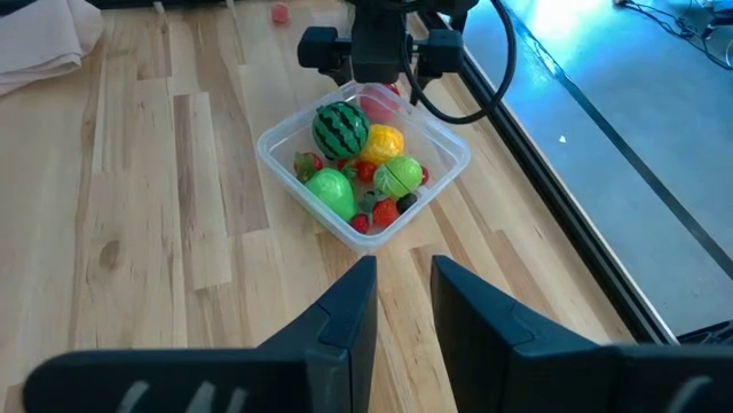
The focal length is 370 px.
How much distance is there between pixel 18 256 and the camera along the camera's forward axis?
352mm

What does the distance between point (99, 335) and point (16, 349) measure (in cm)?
6.1

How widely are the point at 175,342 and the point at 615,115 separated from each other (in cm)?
245.4

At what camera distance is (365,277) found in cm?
8.9

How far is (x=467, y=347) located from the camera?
75 millimetres

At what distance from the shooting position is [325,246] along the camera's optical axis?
393 mm

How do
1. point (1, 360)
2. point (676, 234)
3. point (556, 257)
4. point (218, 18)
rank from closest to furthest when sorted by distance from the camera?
point (1, 360) → point (556, 257) → point (218, 18) → point (676, 234)

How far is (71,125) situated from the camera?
44.8 cm

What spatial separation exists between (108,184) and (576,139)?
2.095m

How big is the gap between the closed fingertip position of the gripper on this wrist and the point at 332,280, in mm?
273

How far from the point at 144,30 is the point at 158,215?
35.2 cm

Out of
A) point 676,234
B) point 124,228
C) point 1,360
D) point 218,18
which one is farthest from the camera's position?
point 676,234

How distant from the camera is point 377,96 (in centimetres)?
44.6

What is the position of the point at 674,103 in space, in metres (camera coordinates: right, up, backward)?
(1.836, 0.629, -2.209)

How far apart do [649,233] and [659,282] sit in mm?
247

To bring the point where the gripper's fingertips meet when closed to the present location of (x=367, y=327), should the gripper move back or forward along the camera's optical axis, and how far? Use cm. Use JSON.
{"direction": "back", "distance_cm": 3.2}

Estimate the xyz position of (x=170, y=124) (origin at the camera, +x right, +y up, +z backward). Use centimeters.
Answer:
(-25.1, 10.6, -46.5)

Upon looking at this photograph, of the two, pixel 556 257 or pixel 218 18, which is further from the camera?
pixel 218 18

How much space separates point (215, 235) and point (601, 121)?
227.0 cm

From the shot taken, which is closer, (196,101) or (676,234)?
(196,101)

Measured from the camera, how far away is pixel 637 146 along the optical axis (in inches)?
77.37

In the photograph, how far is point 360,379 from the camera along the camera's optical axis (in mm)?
71

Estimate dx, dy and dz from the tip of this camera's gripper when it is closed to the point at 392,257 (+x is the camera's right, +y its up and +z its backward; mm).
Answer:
(14, -34, -287)

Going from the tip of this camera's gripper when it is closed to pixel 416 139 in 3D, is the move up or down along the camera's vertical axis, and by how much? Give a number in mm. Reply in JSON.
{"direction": "up", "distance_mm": 98}

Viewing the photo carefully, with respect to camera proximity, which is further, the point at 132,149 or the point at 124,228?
the point at 132,149

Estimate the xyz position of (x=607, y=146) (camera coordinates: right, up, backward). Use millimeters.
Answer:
(1260, 328, -1943)

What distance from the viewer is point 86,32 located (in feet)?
1.651
